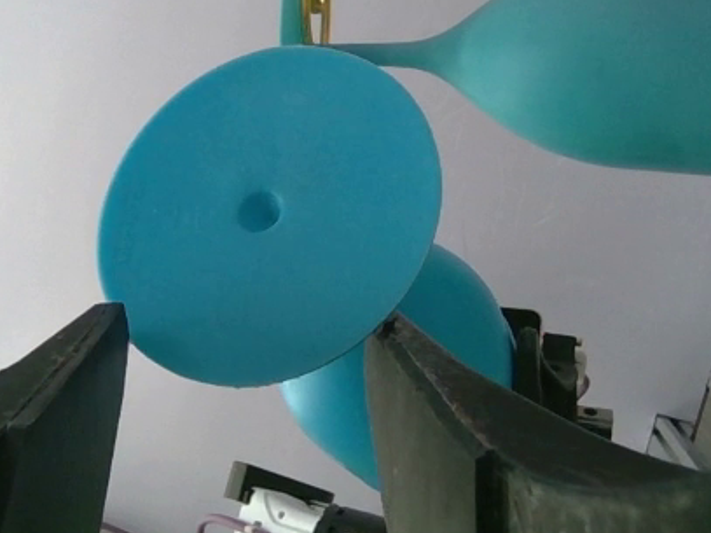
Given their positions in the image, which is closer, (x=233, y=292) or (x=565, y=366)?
(x=233, y=292)

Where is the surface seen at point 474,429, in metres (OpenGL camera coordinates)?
(0.013, -0.018, -0.088)

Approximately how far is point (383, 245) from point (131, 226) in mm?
48

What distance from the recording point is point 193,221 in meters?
0.139

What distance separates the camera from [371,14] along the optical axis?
2.419 ft

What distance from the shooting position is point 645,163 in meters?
0.276

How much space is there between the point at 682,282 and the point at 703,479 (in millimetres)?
772

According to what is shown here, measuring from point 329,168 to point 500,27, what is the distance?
15.5cm

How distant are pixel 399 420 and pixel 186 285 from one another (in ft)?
0.155

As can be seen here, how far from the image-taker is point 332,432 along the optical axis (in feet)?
0.814

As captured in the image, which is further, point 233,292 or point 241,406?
point 241,406

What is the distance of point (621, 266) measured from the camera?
2.510 feet

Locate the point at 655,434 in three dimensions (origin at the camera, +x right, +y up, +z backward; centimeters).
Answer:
(29.0, -16.3, -78.8)

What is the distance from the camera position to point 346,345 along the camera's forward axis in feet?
0.438

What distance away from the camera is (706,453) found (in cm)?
67.2

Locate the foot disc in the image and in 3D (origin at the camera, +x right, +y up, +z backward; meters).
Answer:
[268,215], at (-0.017, 0.010, -0.140)

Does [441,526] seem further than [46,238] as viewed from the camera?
No

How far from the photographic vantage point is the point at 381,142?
134 mm
